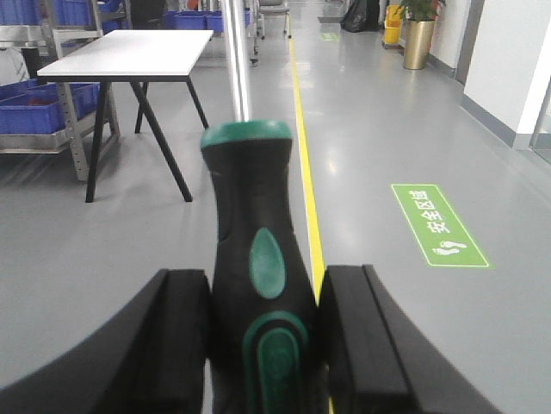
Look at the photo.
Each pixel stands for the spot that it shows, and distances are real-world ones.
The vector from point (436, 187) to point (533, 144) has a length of 1.0 m.
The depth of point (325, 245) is 1.9 m.
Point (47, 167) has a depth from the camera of 2.6 m.
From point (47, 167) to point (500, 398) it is 2.5 m.
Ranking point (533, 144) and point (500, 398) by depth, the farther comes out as point (533, 144).
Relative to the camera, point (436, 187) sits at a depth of 2.4 m.
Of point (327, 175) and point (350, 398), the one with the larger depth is point (327, 175).
